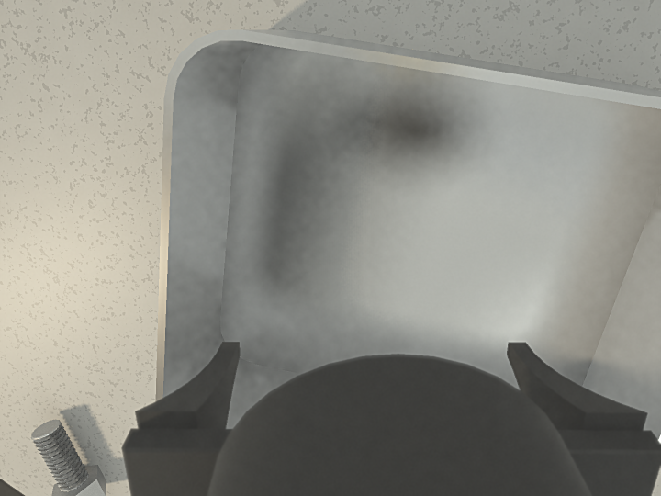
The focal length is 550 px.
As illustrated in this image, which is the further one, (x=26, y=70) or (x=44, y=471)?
(x=44, y=471)

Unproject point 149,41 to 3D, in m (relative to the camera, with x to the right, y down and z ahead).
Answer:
(-0.093, -0.106, 0.285)

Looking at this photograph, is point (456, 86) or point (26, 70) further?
point (26, 70)

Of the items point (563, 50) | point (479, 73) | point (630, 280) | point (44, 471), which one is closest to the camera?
point (479, 73)

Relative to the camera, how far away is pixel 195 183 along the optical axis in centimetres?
24.8

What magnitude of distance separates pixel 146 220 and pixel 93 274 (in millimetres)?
54

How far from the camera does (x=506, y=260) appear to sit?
295mm

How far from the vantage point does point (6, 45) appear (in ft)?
0.97

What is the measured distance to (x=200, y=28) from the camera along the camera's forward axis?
0.913 ft

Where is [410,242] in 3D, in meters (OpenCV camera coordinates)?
(0.043, -0.003, 0.299)

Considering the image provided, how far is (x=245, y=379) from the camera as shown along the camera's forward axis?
32.7 centimetres

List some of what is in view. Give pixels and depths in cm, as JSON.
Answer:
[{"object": "bin", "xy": [405, 215], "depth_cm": 29.4}, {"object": "bolt", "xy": [67, 463], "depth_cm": 37.7}]

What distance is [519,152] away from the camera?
0.897 feet

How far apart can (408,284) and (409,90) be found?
104 mm

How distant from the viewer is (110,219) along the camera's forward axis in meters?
0.33

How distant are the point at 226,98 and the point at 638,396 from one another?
237 millimetres

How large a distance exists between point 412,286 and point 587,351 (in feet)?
0.34

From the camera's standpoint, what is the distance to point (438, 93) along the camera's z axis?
0.27 metres
